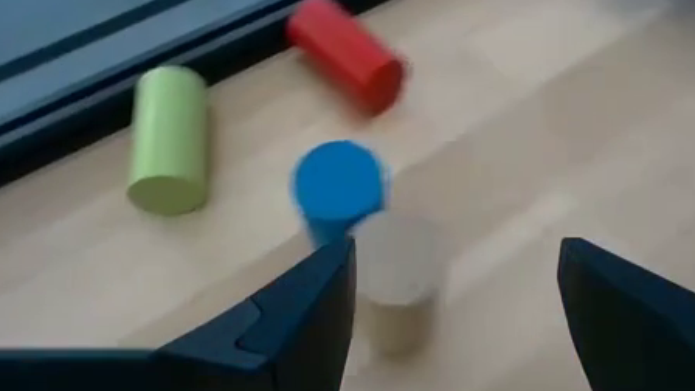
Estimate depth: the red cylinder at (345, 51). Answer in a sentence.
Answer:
The red cylinder at (345, 51) sits about 23.1 cm away.
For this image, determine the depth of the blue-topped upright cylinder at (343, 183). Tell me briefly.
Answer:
Close to 15.7 cm.
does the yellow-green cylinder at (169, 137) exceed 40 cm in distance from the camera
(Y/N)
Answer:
N.
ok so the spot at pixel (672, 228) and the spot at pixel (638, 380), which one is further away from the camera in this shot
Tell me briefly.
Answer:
The spot at pixel (672, 228).
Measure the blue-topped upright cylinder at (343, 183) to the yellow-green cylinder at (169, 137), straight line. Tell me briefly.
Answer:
About 9.3 cm.
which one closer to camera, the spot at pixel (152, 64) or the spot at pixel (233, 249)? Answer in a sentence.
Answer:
It's the spot at pixel (233, 249).
